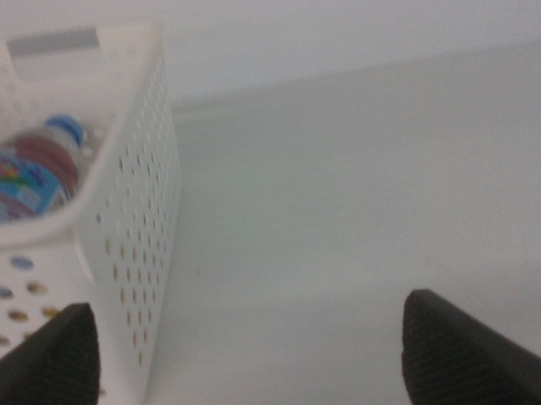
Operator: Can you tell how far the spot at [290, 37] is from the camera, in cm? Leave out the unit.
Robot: 60.2
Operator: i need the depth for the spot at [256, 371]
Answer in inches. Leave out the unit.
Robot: 11.7
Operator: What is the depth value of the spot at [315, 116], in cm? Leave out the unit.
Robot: 58.7
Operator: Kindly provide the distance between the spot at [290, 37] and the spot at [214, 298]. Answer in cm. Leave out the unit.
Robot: 36.7
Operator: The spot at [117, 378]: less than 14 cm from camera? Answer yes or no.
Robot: No.
